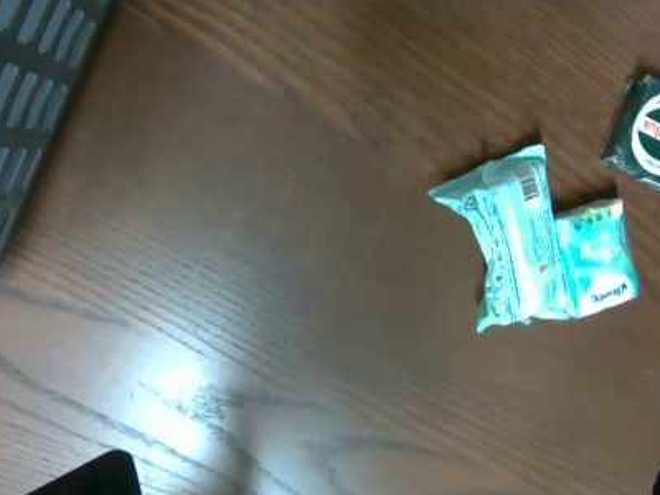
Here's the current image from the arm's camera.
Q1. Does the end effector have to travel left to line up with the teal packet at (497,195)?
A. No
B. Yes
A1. A

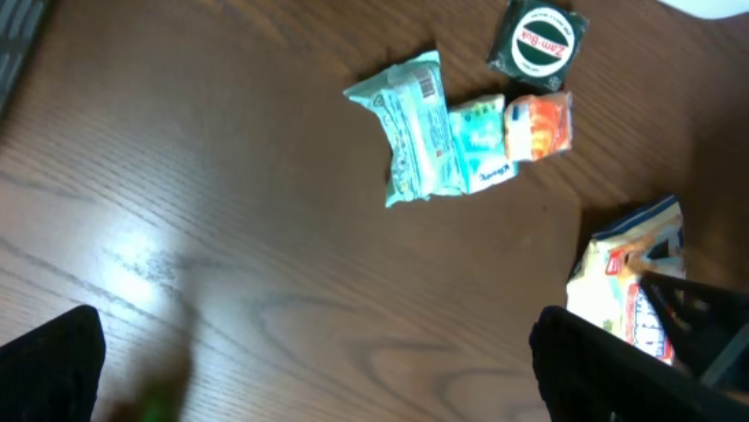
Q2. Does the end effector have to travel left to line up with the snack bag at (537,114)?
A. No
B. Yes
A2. A

